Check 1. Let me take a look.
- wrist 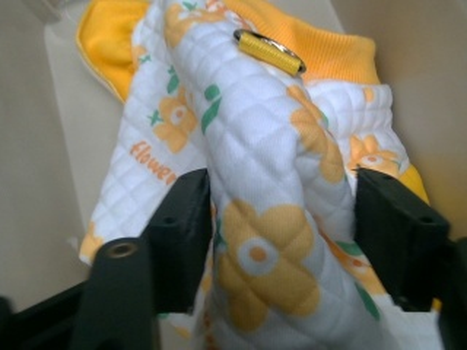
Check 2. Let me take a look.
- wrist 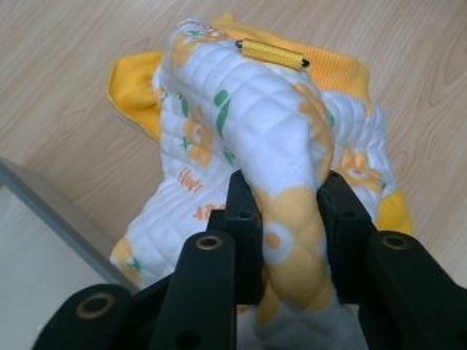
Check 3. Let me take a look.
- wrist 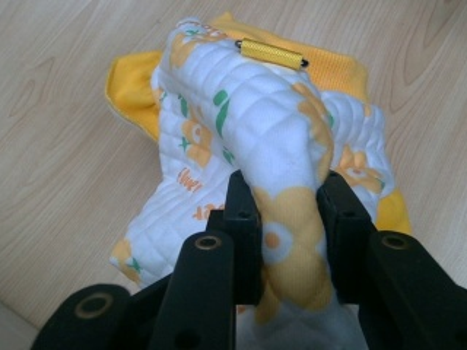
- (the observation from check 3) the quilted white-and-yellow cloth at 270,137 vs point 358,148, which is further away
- point 358,148
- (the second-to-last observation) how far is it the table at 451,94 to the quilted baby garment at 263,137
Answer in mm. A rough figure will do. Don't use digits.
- two hundred seventy-seven millimetres
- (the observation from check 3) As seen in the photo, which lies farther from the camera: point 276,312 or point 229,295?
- point 276,312
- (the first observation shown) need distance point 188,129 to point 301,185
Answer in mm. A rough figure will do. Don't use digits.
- eighty millimetres
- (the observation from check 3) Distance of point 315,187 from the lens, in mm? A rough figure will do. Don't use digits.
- ninety-one millimetres
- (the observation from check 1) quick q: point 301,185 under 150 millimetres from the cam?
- yes
